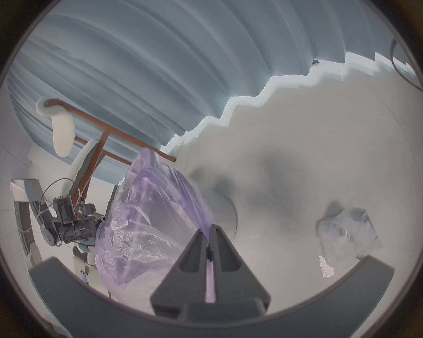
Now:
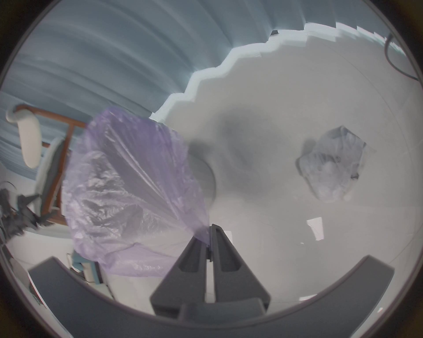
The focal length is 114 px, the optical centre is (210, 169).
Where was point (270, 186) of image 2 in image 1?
[286, 240]
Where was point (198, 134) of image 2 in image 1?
[228, 167]
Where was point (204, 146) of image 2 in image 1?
[232, 182]
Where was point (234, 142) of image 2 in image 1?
[262, 187]
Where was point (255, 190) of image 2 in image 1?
[271, 240]
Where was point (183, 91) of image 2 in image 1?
[218, 117]
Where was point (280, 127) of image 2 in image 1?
[310, 182]
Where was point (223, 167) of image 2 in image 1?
[247, 210]
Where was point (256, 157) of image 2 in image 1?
[280, 209]
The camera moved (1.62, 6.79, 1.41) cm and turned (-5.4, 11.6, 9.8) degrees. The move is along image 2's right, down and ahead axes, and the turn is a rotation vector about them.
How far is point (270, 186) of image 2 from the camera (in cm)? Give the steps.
Same point in image 1: (286, 240)
Lens distortion: too large to triangulate
Depth by eye ≈ 20.7 cm
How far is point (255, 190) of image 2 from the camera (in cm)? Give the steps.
Same point in image 1: (271, 240)
Lens distortion: too large to triangulate
Depth by eye ≈ 22.2 cm
